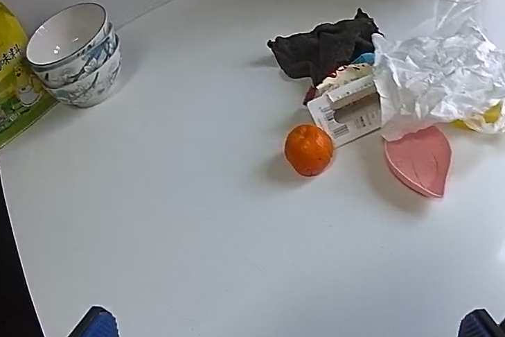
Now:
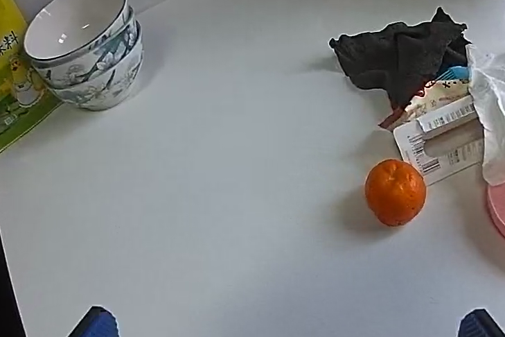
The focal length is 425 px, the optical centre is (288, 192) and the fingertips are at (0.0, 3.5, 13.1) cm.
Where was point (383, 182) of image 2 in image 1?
[295, 140]
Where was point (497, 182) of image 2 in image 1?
[393, 138]
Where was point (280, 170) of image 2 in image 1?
[224, 142]
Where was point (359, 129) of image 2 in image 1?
[288, 108]
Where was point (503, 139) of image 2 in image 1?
[397, 104]
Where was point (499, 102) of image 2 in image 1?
[394, 75]
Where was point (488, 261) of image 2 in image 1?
[387, 201]
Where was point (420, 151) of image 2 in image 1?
[331, 119]
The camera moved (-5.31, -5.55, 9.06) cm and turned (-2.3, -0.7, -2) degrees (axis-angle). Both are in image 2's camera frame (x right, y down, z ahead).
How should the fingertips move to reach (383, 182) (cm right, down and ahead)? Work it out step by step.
Same point in image 1: (295, 140)
Lens distortion: small
Corrected for the turn = (295, 140) rotated by (2.3, 0.7, 2) degrees = (302, 123)
Disparity in x = 302 − 383 = -81 px
Pixels from centre = 302 − 288 = 14 px
Depth = (focal length × move right − pixels from centre × move ahead) / disparity = (425 × (-5.31) − 14 × 9.06) / (-81) = (-2256.75 − 126.84) / (-81) = -2383.59 / (-81) = 29.4 cm
Right of the camera = (x − centre x) × depth / focal length = (383 − 288) × 29.4 / 425 = 6.6 cm
Down from the camera = (y − centre y) × depth / focal length = (182 − 192) × 29.4 / 425 = -0.7 cm
From the fingertips = (right, down, depth) − fingertips = (6.6, -0.7, 29.4) − (0.0, 3.5, 13.1) = (6.6, -4.2, 16.3) cm
Between the fingers? no
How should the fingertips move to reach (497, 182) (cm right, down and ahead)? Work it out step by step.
Same point in image 1: (393, 138)
Lens distortion: too large to triangulate
Depth by eye ≈ 29.4 cm
Right of the camera ≈ 15.8 cm
Down from the camera ≈ -0.8 cm
From the fingertips = (right, down, depth) − fingertips = (15.8, -0.8, 29.4) − (0.0, 3.5, 13.1) = (15.8, -4.3, 16.3) cm
Between the fingers? no
